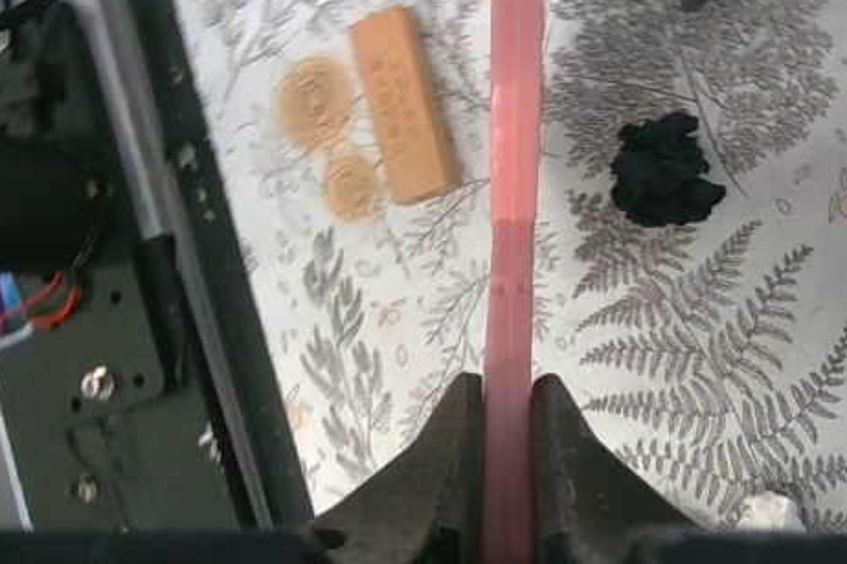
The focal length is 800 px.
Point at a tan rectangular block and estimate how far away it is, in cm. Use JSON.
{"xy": [388, 50], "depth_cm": 31.3}
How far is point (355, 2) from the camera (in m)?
0.333
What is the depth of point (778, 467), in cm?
28.3
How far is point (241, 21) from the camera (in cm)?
35.2
